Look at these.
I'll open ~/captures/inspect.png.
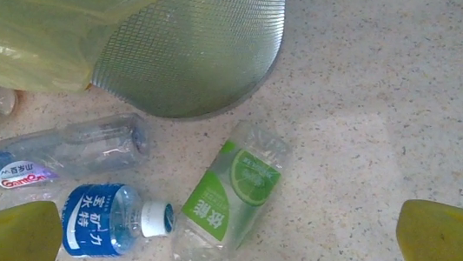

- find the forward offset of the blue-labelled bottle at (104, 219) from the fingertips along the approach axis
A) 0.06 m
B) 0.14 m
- B)
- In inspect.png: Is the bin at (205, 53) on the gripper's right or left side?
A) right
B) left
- B)
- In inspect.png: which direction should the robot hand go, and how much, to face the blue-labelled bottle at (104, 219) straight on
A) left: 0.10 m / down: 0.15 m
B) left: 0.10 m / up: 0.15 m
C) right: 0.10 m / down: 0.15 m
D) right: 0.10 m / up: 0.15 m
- A)
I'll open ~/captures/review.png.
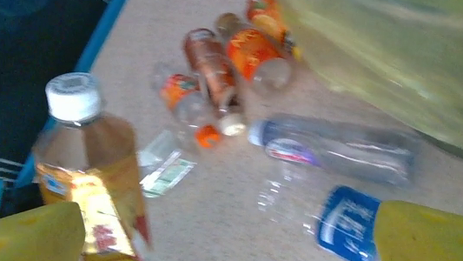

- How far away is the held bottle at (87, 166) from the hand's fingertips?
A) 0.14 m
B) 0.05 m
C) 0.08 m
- A)
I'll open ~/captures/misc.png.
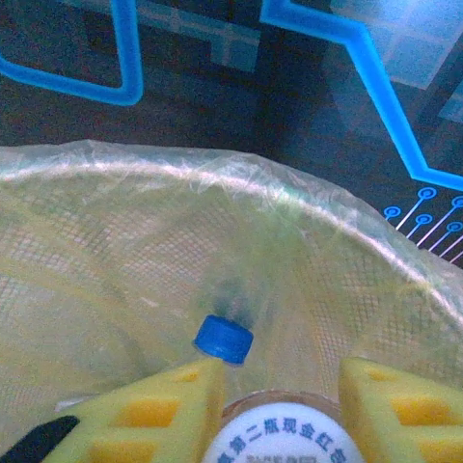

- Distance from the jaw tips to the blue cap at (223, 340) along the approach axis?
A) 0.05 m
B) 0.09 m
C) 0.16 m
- B)
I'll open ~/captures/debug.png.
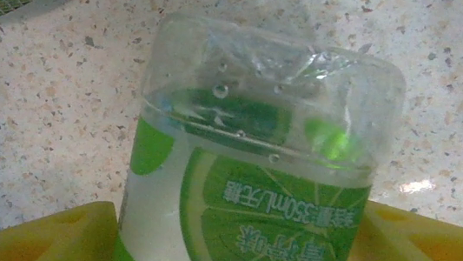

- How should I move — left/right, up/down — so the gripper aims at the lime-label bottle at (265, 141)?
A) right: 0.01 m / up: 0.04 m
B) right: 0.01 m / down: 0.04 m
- A)
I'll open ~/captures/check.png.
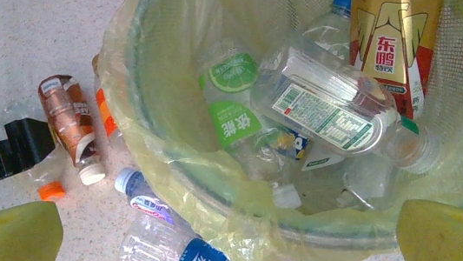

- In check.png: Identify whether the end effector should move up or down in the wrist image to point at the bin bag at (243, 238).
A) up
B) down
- B)
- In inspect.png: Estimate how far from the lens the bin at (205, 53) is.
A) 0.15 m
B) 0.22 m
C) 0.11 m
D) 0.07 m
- B)
